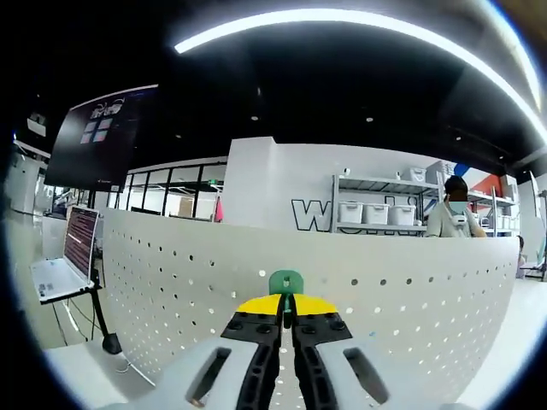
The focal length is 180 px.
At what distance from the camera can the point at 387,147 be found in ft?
8.24

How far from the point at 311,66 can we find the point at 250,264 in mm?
2171

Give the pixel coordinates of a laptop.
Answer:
[59,266]

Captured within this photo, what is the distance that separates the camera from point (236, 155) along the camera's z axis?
2793 mm

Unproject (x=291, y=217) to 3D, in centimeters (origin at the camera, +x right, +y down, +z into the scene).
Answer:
(12.1, 10.5, 262.7)

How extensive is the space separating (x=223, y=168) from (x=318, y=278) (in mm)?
3716

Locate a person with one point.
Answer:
(452, 213)

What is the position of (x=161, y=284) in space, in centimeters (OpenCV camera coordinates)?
(-14.3, 8.8, 16.6)

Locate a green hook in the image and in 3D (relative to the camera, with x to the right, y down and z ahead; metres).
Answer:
[285, 282], at (0.002, 0.052, 0.123)

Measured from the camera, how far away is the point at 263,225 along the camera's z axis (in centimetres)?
254.3

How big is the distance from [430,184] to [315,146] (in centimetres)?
185.1

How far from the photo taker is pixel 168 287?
164 millimetres

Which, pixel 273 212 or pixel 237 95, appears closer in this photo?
pixel 237 95

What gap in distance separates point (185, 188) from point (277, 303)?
14.306ft

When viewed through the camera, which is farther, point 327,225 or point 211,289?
point 327,225

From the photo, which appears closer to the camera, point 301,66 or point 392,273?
point 392,273

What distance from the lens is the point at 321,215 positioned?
8.354 ft

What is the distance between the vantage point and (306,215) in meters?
2.59

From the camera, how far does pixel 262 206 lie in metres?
2.56

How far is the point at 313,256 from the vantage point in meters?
0.14
